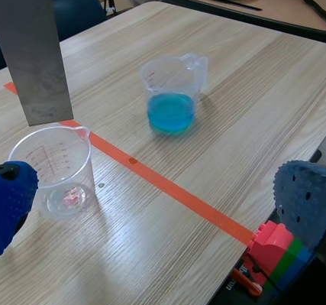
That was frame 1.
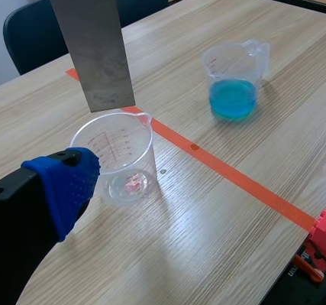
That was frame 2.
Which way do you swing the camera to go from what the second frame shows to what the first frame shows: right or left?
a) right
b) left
a)
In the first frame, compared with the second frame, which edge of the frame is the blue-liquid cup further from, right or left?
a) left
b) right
b)
